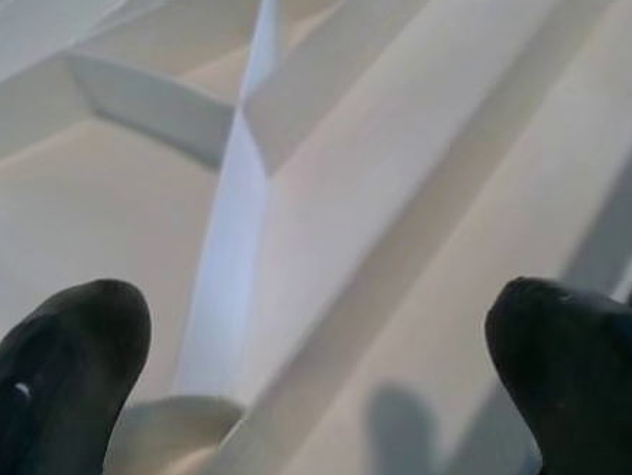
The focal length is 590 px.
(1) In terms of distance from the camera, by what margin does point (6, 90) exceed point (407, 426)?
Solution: 8.9 cm
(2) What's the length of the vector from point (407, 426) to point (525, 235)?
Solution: 5.9 cm
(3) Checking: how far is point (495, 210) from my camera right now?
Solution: 16.0 cm
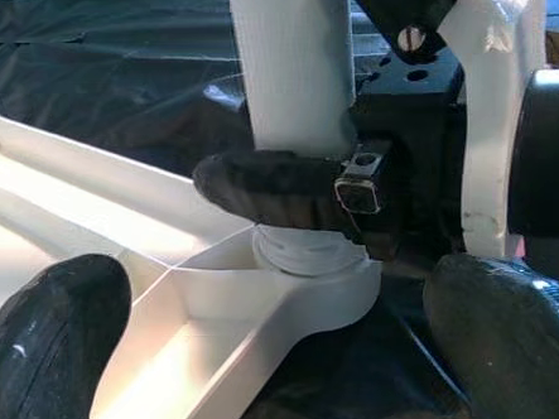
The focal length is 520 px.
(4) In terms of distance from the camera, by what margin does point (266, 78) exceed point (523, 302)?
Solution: 8.2 cm
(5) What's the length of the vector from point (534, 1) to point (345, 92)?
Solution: 5.5 cm
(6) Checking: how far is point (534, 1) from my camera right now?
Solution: 12.1 cm
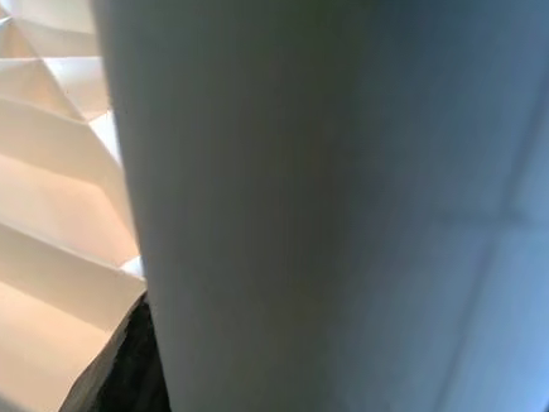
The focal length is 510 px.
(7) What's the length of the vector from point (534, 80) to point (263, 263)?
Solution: 2.9 cm
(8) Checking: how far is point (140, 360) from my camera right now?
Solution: 6.1 cm
